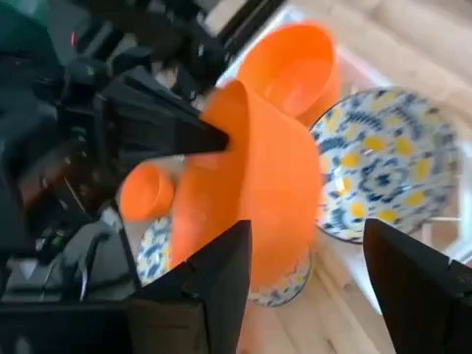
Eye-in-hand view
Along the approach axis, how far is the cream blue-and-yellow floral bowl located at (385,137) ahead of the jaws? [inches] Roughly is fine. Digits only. 7
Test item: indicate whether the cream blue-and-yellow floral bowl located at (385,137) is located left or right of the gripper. right
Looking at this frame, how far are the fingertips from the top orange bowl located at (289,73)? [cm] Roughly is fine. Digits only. 30
